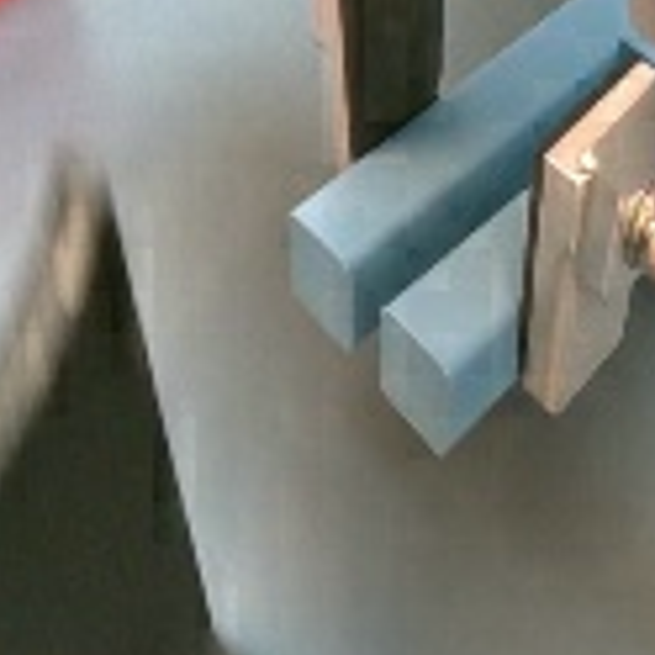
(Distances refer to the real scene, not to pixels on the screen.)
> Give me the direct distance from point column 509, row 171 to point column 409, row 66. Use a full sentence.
The 3D distance between point column 509, row 171 and point column 409, row 66 comes to 2.2 centimeters.
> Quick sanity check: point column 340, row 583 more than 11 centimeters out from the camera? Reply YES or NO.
YES.
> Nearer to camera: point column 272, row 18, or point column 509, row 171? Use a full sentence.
Checking point column 272, row 18 against point column 509, row 171, the one with less depth is point column 509, row 171.
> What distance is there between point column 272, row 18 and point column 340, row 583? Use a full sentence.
The direct distance between point column 272, row 18 and point column 340, row 583 works out to 13.4 centimeters.
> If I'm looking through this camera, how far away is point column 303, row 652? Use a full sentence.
Along the camera's viewing axis, point column 303, row 652 is 13.8 centimeters out.
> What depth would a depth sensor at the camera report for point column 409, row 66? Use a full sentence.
The camera sees point column 409, row 66 at a depth of 14.4 centimeters.
